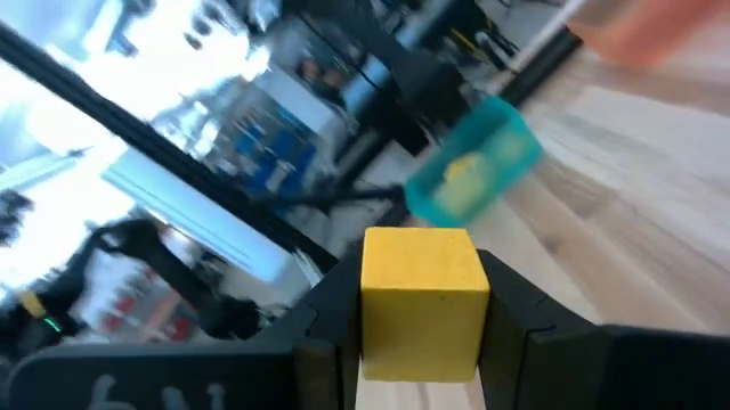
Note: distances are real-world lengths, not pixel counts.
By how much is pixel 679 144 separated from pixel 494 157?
0.186m

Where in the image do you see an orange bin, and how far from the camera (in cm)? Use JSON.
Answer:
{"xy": [651, 27], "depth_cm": 41.1}

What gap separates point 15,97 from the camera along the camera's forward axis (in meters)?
3.121

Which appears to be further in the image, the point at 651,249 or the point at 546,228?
the point at 546,228

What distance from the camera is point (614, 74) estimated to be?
45.2cm

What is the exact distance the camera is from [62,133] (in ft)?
10.841

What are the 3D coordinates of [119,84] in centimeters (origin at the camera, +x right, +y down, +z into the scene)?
(-243.2, -119.6, 359.2)

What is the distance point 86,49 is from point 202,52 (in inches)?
39.19

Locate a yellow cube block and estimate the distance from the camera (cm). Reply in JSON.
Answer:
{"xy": [419, 298], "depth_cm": 8.2}

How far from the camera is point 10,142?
126.44 inches

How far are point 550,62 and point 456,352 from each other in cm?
61.7

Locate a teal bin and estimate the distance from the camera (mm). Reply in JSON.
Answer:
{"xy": [473, 160], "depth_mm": 472}

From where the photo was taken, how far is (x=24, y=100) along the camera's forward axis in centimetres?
315.2

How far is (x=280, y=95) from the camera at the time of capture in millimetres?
3868

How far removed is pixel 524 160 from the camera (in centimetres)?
47.0

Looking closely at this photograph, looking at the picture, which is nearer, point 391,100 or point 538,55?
point 538,55

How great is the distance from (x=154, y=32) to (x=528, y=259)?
13.595 ft

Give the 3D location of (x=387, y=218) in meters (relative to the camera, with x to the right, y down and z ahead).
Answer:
(0.035, 0.020, 0.693)

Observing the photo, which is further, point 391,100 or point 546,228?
point 391,100

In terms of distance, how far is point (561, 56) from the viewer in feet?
1.884

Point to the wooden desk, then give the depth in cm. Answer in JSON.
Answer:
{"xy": [638, 205], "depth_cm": 31.4}
